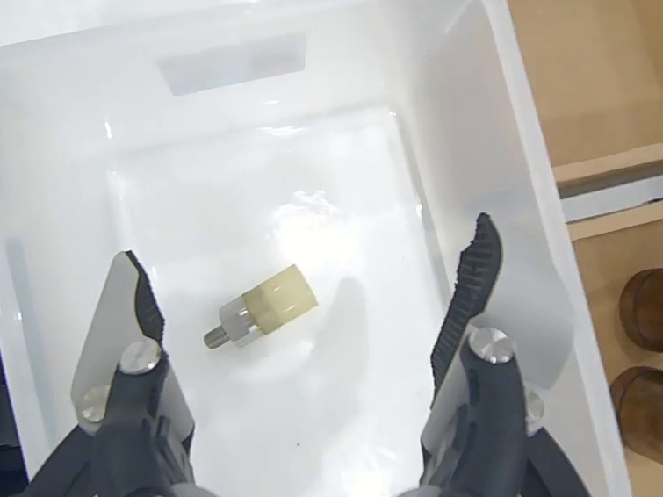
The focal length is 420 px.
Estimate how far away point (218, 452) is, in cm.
22.3
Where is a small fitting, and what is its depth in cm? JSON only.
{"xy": [264, 314], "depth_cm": 21.1}
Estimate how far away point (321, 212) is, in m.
0.239
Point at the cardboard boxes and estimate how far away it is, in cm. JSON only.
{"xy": [657, 60], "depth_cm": 26.8}
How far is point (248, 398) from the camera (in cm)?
22.7
